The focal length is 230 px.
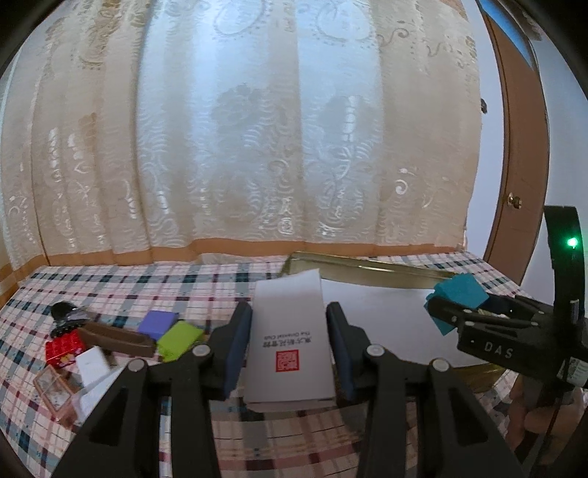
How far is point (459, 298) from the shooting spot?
0.15 m

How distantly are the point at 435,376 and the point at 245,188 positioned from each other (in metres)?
0.35

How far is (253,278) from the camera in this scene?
0.35 m

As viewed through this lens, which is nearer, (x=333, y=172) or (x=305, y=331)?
(x=305, y=331)

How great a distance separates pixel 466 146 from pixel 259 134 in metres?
0.47

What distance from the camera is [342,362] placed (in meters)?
0.08

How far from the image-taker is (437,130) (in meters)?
0.34

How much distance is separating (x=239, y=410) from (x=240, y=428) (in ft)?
0.06

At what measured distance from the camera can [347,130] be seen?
1.063 ft

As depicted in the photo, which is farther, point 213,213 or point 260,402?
point 213,213

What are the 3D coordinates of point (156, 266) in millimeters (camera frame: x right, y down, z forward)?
(-240, 28, 363)

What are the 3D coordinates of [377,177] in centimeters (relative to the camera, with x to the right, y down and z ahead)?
(16.2, -13.4, 36.8)

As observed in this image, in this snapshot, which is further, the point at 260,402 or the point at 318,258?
the point at 318,258

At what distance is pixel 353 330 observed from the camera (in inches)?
3.59

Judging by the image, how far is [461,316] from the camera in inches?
4.96

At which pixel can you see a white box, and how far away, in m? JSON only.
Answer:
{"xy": [290, 342], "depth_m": 0.101}

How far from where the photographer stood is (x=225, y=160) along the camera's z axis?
1.103 ft

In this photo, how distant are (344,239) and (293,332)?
1.124 ft
